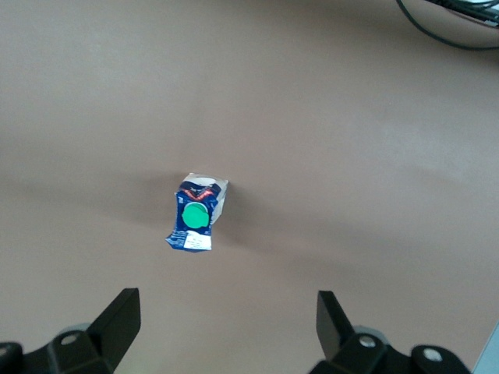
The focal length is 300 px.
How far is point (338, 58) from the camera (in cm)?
54.5
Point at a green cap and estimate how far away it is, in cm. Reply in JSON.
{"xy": [195, 216], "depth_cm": 40.1}
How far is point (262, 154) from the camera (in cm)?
57.4
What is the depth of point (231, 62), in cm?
54.1
